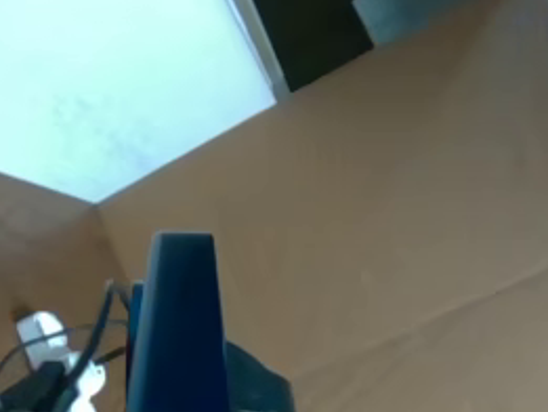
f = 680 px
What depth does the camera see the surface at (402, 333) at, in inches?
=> It's 40.6 inches away.
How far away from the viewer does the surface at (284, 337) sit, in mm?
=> That's 1064 millimeters.
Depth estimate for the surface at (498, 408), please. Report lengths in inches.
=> 39.3 inches from the camera.
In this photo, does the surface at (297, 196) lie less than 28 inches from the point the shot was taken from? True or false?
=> false
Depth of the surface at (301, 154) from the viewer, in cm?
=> It's 109.0 centimeters away.
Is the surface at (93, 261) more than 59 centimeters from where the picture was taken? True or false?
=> true
